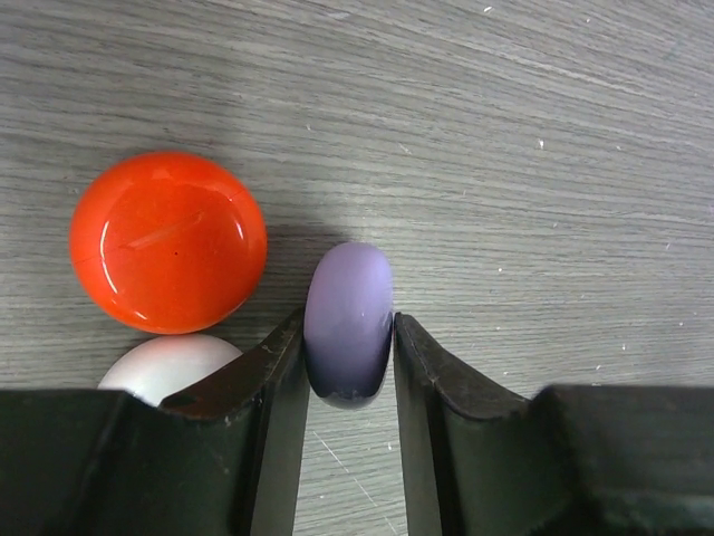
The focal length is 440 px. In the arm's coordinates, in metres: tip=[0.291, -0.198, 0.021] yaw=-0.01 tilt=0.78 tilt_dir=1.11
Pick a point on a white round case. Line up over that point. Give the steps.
White round case: at (169, 362)
Spot straight below the gripper: (342, 313)
Offset right in the picture ≈ -0.058 m
Offset up in the picture ≈ -0.004 m
Picture right, in the arm's axes = (cos(yaw), sin(yaw)) = (cos(-0.01), sin(-0.01)) = (1.000, -0.010)
Picture up, in the arm's axes = (-sin(yaw), cos(yaw)) = (0.010, 1.000)
Move = offset right × picture right + offset up × picture up = -0.058 × (1.000, -0.010) + (-0.004) × (0.010, 1.000) = (-0.058, -0.003) m
New position = tip + move = (0.291, -0.198) + (-0.058, -0.003) = (0.233, -0.201) m
Distance to move = √((-0.058)² + (-0.003)²) = 0.058 m
Lined up before the move (within 0.02 m)? 0.058 ≥ 0.02, so no
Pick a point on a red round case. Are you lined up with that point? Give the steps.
Red round case: at (169, 239)
Spot straight below the gripper: (342, 313)
Offset right in the picture ≈ -0.056 m
Offset up in the picture ≈ 0.030 m
Picture right, in the arm's axes = (cos(yaw), sin(yaw)) = (cos(-0.01), sin(-0.01)) = (1.000, -0.010)
Picture up, in the arm's axes = (-sin(yaw), cos(yaw)) = (0.010, 1.000)
Move = offset right × picture right + offset up × picture up = -0.056 × (1.000, -0.010) + 0.030 × (0.010, 1.000) = (-0.056, 0.031) m
New position = tip + move = (0.291, -0.198) + (-0.056, 0.031) = (0.235, -0.167) m
Distance to move = √((-0.056)² + 0.031²) = 0.064 m
Lined up (within 0.02 m)? 0.064 ≥ 0.02, so no
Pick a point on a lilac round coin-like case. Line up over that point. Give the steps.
Lilac round coin-like case: at (348, 293)
Spot straight below the gripper: (342, 313)
Offset right in the picture ≈ -0.013 m
Offset up in the picture ≈ 0.017 m
Picture right, in the arm's axes = (cos(yaw), sin(yaw)) = (cos(-0.01), sin(-0.01)) = (1.000, -0.010)
Picture up, in the arm's axes = (-sin(yaw), cos(yaw)) = (0.010, 1.000)
Move = offset right × picture right + offset up × picture up = -0.013 × (1.000, -0.010) + 0.017 × (0.010, 1.000) = (-0.013, 0.017) m
New position = tip + move = (0.291, -0.198) + (-0.013, 0.017) = (0.278, -0.181) m
Distance to move = √((-0.013)² + 0.017²) = 0.021 m
Lined up before the move (within 0.02 m)? 0.021 ≥ 0.02, so no
